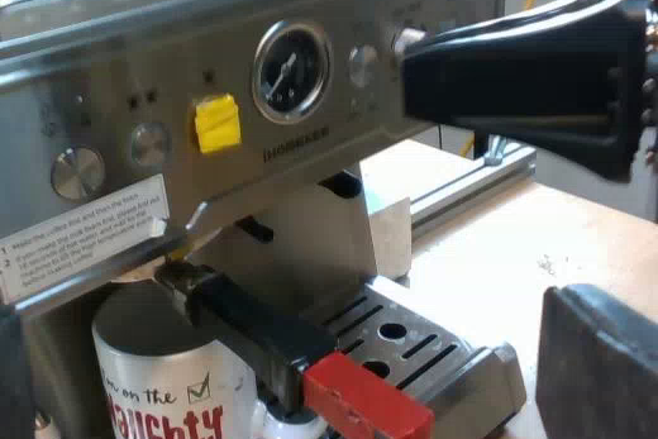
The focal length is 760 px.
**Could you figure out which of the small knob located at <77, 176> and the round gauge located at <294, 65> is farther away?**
The round gauge

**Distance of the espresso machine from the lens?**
0.275 m

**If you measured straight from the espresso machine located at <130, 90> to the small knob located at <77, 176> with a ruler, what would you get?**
0.036 m

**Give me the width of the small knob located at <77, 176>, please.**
0.019 m

